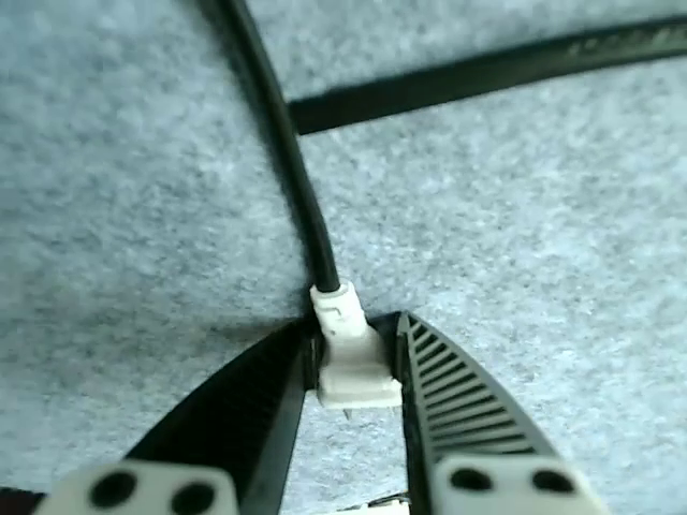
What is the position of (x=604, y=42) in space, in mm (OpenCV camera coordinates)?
(43, -35, 80)

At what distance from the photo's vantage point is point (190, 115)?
8.6 cm

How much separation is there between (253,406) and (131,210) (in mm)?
48

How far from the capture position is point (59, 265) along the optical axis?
0.369ft

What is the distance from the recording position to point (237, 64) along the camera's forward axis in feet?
0.263

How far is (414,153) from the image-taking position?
0.315ft

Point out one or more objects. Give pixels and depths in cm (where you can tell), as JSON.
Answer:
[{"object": "grey carpet", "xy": [130, 162], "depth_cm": 9.3}, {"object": "black cord", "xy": [291, 171]}, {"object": "white plug", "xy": [347, 358], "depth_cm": 13.2}]

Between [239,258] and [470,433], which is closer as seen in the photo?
[470,433]

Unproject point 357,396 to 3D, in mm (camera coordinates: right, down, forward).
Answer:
(4, 39, 134)

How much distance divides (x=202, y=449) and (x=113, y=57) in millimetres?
67

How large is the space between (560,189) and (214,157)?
7.3 centimetres

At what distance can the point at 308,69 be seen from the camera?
3.24 inches

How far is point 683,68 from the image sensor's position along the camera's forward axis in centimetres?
8.6

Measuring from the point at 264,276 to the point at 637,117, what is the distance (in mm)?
86

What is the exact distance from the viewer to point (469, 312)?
0.138 meters

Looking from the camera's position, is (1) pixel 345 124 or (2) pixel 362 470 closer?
(1) pixel 345 124

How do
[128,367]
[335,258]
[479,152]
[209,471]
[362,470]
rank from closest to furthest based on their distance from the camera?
[209,471]
[479,152]
[335,258]
[128,367]
[362,470]

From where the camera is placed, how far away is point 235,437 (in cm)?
8.8
